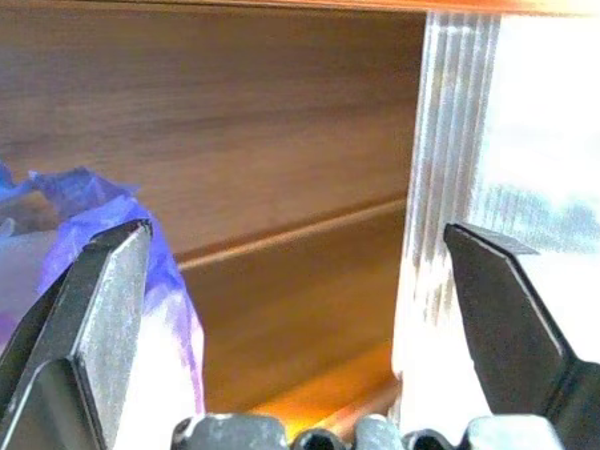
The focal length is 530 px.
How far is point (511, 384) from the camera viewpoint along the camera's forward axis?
0.090 meters

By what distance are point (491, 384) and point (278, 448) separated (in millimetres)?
51

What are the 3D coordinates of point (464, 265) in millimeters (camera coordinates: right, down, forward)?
(34, 8, 113)

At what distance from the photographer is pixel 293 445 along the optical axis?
6.5 cm

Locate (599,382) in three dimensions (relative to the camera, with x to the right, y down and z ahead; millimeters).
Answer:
(40, 21, 74)

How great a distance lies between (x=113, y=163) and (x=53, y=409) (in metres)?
0.242

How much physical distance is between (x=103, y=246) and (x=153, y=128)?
8.76 inches

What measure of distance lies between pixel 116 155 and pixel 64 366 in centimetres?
24.2

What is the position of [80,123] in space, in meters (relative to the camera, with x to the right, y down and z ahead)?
(-0.117, -0.055, 0.273)

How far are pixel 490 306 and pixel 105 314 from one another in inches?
2.67

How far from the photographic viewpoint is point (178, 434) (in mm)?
64

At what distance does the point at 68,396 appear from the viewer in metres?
0.073

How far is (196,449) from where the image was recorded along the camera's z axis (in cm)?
6.3

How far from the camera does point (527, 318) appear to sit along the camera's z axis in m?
0.085

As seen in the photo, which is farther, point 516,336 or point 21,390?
point 516,336

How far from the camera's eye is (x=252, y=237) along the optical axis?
1.232ft

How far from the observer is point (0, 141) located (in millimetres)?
249

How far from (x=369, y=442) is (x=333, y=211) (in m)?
0.355

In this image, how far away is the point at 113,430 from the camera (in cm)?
8.5
